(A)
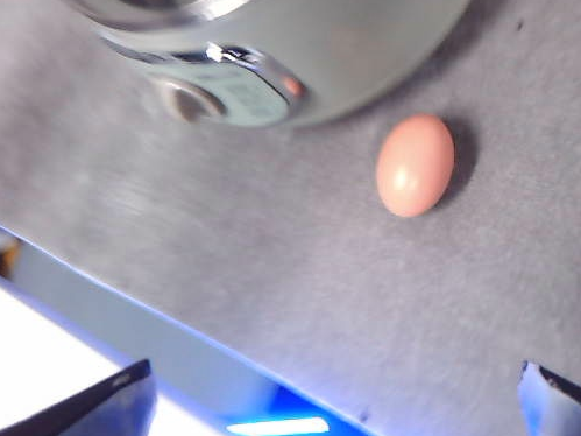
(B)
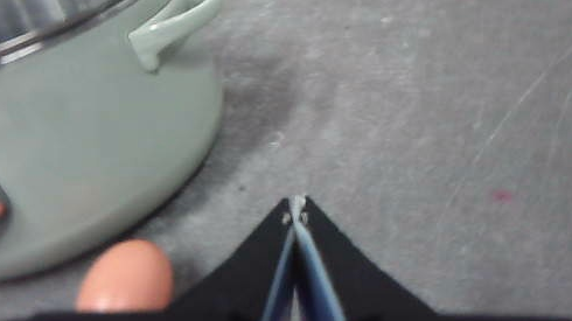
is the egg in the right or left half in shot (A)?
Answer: right
